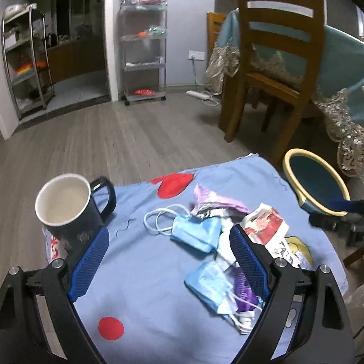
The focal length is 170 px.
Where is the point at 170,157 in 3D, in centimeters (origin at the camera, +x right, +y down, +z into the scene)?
(-5.3, -11.2, 79.1)

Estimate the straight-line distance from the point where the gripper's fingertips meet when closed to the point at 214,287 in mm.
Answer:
138

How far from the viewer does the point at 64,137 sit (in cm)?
88.7

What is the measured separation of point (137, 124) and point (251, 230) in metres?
0.947

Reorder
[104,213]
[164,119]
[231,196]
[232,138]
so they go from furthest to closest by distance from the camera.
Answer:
[164,119], [232,138], [231,196], [104,213]

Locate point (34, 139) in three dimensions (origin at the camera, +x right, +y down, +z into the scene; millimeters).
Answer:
(-1060, -316, 884)

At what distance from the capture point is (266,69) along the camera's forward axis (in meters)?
0.582

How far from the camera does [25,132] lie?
0.971 metres

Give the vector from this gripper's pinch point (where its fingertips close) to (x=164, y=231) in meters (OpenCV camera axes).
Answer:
(-0.019, 0.047, 0.148)

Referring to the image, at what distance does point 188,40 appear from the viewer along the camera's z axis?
116.1 centimetres

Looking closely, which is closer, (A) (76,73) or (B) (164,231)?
(B) (164,231)

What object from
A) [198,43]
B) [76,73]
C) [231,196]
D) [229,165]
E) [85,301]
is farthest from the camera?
[76,73]

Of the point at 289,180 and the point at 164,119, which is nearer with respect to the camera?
the point at 289,180

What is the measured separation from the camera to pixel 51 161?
72.9 cm

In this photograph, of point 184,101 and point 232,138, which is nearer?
point 232,138

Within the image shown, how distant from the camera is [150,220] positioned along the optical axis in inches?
11.21

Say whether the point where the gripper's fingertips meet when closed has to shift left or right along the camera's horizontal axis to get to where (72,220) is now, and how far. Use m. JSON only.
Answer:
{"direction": "left", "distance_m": 0.109}

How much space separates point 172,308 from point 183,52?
1.721 meters

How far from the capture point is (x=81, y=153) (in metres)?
0.778

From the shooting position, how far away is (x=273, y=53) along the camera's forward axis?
48.5cm

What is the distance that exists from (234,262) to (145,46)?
151.7 centimetres

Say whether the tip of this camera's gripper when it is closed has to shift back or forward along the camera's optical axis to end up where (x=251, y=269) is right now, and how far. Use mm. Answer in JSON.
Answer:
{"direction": "back", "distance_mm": 54}

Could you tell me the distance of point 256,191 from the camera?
35.3 centimetres

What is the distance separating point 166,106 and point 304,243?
1254 millimetres

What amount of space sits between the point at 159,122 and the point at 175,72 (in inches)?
28.53

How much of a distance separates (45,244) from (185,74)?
168.2 centimetres

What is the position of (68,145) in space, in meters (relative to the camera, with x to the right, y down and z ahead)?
(-0.654, -0.214, 0.828)
